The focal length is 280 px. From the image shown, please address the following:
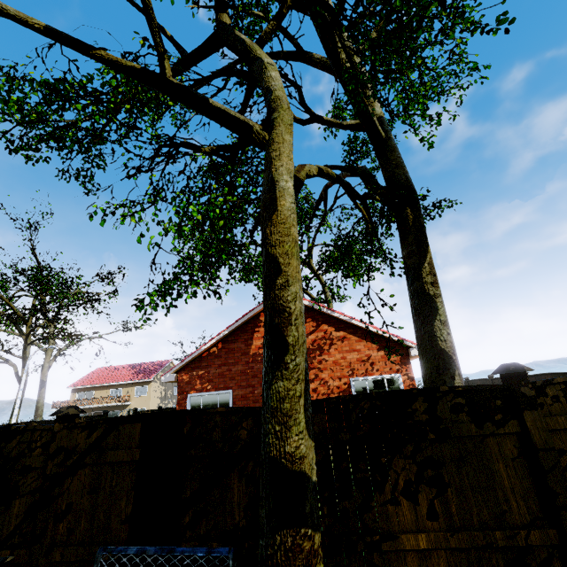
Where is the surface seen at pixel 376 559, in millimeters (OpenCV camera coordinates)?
(1006, 3000, 3082)

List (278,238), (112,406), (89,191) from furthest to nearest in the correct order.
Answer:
(112,406) → (89,191) → (278,238)

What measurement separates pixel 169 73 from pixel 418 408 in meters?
5.54

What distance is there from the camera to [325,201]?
1454 centimetres

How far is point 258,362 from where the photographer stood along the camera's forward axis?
40.7ft

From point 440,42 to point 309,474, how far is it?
226 inches

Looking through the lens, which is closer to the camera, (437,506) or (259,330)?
(437,506)

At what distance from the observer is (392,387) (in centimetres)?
1130

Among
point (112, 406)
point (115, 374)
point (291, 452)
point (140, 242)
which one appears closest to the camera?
point (291, 452)

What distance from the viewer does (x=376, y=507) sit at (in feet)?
10.7

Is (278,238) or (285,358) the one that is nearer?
(285,358)

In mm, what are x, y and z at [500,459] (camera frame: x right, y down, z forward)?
(2475, 2001, 3227)

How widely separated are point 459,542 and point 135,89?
8604 mm

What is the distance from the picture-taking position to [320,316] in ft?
41.7

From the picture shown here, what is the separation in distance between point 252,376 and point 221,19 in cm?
1128

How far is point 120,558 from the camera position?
3404 millimetres

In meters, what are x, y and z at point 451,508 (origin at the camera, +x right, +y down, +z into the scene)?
(1.86, 2.49, 3.14)

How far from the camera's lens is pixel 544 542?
2.91 m

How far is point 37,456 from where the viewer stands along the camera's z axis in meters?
4.01

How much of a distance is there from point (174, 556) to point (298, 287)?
355cm

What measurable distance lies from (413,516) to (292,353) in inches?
101

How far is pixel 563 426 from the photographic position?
10.6 ft

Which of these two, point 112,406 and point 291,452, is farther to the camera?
point 112,406
